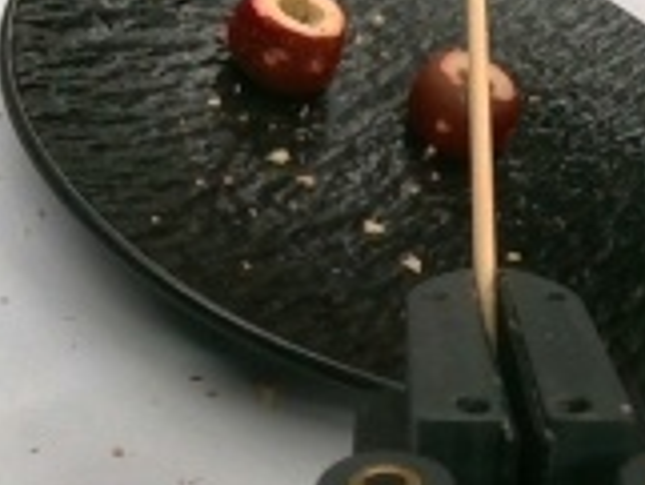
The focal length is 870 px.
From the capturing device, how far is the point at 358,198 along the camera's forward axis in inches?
8.21

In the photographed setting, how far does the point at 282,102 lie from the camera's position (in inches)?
9.02

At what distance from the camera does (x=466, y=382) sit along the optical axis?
82mm

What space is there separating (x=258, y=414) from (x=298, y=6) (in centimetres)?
11.5

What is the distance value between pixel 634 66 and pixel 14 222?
0.20 m

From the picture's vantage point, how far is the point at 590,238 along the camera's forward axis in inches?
8.58

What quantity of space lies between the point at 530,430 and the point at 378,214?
0.13 metres

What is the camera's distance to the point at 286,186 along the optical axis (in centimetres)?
20.4

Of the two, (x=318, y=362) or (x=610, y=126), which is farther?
(x=610, y=126)

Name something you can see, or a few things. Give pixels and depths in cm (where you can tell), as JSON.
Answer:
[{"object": "round black textured plate", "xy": [150, 158], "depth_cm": 19.2}, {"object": "thin wooden skewer", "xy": [470, 38]}]

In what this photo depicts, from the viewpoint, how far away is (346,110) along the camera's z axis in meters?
0.23

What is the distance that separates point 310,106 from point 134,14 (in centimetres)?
5.1

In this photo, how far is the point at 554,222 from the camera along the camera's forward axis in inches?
8.67

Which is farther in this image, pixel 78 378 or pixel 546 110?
pixel 546 110

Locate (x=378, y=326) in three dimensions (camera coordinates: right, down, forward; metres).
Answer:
(0.011, 0.017, 0.171)

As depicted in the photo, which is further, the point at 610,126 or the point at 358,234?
the point at 610,126

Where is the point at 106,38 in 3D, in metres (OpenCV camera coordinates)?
(-0.052, -0.049, 0.219)

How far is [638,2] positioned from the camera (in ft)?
1.20
